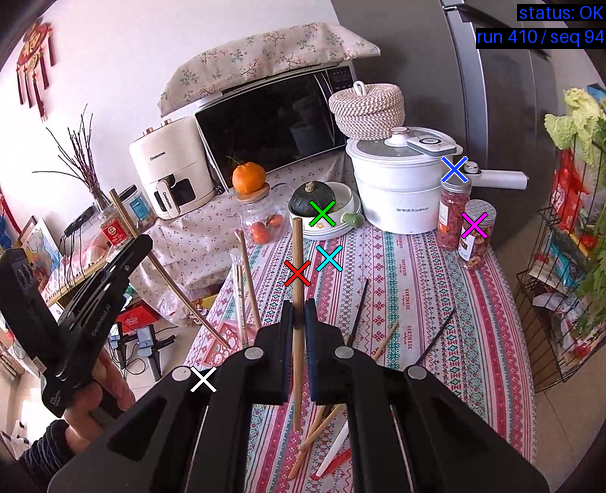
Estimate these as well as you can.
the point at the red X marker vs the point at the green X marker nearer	the point at the red X marker
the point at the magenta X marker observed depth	29.1 centimeters
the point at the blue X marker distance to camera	41.2 centimeters
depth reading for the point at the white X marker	6.7 centimeters
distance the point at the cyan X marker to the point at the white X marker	43.1 centimeters
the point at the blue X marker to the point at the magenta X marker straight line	20.1 centimeters
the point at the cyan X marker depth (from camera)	48.6 centimeters
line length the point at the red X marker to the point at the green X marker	38.0 centimeters
